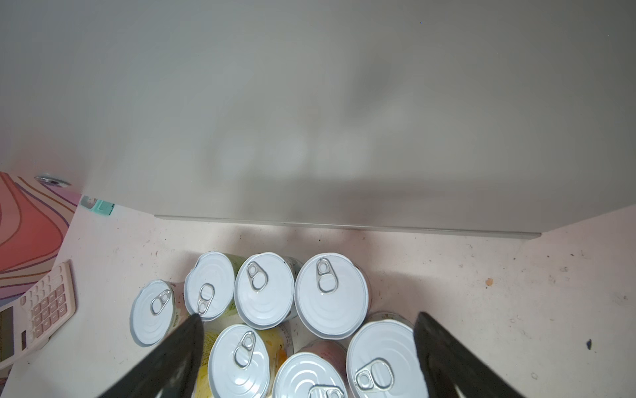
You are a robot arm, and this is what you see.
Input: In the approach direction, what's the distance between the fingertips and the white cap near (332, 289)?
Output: 0.099m
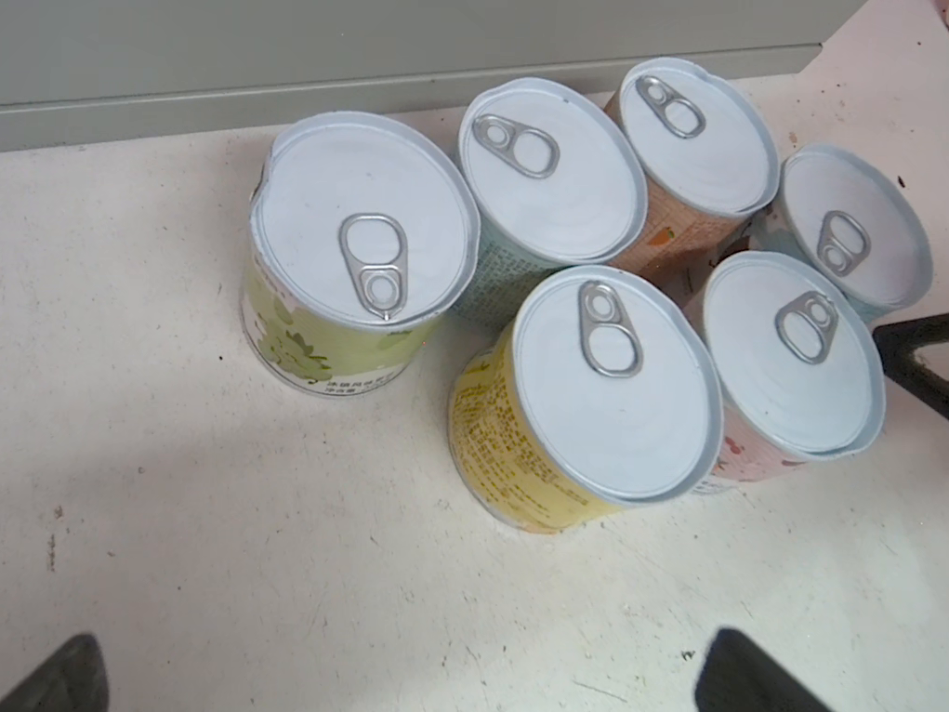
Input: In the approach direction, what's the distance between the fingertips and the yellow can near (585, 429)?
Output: 0.093m
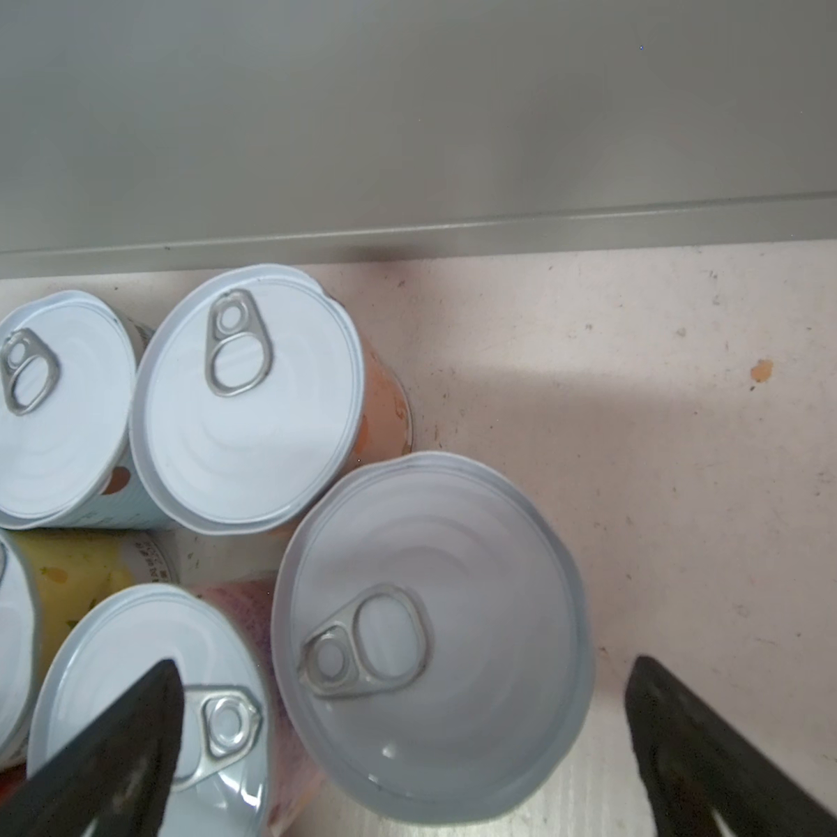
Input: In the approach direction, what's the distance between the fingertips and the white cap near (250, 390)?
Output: 0.063m
